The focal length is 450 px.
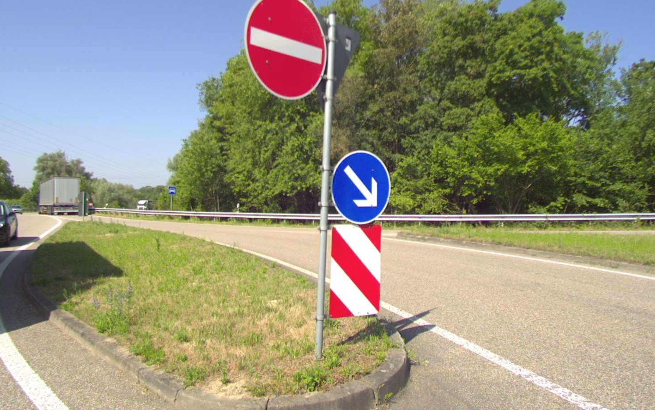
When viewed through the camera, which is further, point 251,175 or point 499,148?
point 251,175

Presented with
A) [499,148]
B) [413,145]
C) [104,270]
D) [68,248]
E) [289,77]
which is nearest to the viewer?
[289,77]

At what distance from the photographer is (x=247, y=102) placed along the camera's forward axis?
114 feet

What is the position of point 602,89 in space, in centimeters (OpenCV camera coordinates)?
(2648, -1086, 4415)

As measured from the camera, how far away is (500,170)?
89.9ft

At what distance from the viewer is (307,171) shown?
30716 mm

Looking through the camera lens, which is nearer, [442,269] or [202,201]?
[442,269]

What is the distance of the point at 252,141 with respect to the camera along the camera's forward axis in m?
33.9

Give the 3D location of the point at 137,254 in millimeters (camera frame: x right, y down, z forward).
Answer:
(-4554, 1141, 10555)

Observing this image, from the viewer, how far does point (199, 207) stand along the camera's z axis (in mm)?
44890

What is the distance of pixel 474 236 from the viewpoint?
13.7 metres

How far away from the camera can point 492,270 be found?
890cm

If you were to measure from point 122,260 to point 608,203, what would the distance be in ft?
90.7

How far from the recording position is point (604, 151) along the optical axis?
27.4m

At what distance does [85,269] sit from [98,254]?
369 centimetres

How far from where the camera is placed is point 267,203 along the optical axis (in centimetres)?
3868

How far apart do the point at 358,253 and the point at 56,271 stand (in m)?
6.85

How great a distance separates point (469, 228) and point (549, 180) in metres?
18.0

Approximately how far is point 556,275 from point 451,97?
2845 centimetres

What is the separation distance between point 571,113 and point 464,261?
41345 millimetres

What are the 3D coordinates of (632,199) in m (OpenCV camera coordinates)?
(20.77, -0.39, 31.54)

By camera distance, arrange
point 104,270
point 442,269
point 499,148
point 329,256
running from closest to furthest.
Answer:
1. point 104,270
2. point 442,269
3. point 329,256
4. point 499,148

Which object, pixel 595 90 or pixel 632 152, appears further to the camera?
pixel 595 90
